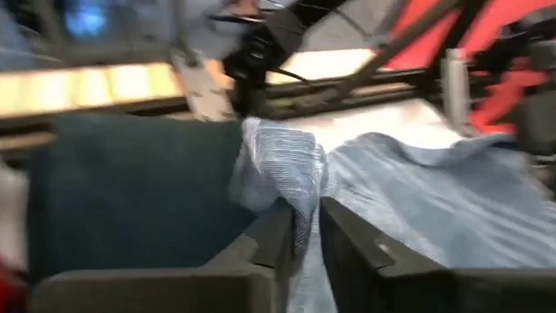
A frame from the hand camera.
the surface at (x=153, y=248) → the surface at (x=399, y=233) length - 27cm
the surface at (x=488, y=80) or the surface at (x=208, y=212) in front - the surface at (x=208, y=212)
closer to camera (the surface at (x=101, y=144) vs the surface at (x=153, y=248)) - the surface at (x=153, y=248)
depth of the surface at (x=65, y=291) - 4cm
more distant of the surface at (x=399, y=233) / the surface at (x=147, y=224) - the surface at (x=399, y=233)
